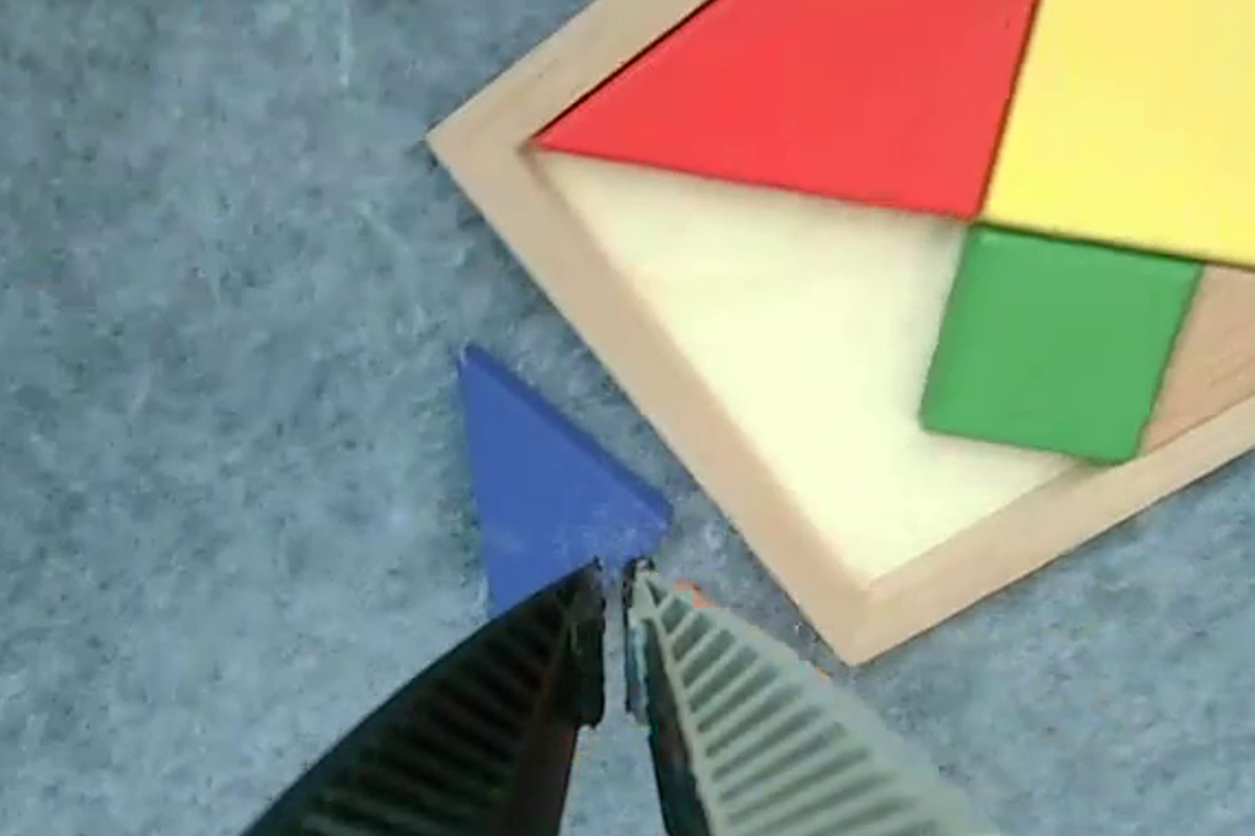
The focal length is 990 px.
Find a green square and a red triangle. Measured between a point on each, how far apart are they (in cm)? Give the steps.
Green square: at (1049, 360), depth ≈ 16.0 cm
Red triangle: at (850, 71), depth ≈ 14.5 cm
Gap across the image ≈ 5.4 cm
Depth gap = 16.0 - 14.5 = 1.5 cm
Total distance = √(gap across the image² + depth gap²) = √(5.4² + 1.5²) = 5.6 cm
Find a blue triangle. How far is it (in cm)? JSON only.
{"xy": [558, 503], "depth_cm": 17.4}
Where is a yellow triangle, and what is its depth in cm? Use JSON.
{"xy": [1172, 130], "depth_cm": 14.7}
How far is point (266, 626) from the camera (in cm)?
19.6
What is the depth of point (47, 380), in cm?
17.7
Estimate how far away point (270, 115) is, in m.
0.16
